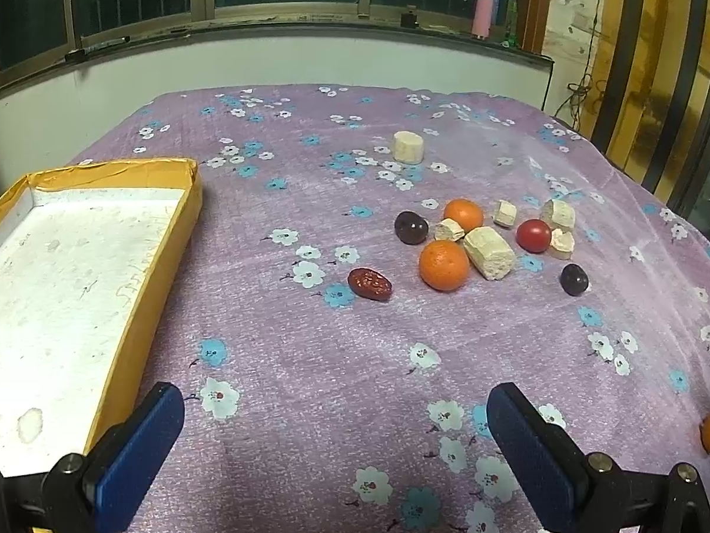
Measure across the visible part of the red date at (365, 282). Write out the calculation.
Real size ≈ 3.1 cm
Edges: (347, 276), (392, 293)
Size in pixels = √((392 - 347)² + (293 - 276)²) = 48 px
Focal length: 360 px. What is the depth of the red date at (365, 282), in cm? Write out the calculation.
Depth = focal length · real size / size in pixels = 360 · 3.1 / 48 = 23.2 cm
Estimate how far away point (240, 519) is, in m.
0.132
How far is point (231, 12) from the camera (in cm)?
106.3
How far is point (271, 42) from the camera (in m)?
1.072
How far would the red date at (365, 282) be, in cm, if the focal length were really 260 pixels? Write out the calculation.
Depth = focal length · real size / size in pixels = 260 · 3.1 / 48 = 16.8 cm
